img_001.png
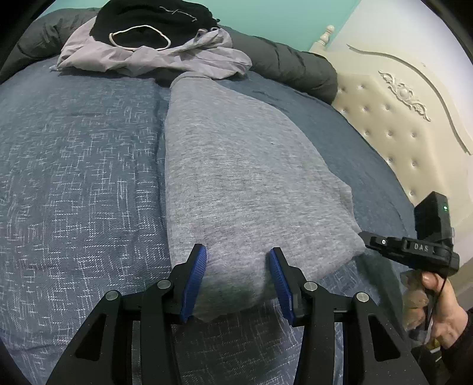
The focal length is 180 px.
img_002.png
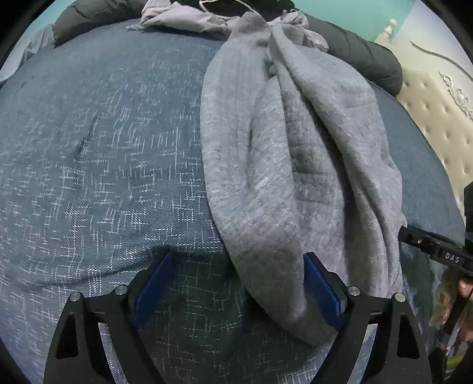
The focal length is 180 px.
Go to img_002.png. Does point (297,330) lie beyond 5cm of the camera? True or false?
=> True.
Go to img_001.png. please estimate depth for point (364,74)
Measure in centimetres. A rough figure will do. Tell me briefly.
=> It's 62cm away.
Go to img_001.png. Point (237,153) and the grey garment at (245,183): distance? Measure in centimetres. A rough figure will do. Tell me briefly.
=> I get 4cm.
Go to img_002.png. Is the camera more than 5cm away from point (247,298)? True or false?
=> True.
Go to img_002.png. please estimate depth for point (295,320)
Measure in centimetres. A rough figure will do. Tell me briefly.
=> 9cm or so.
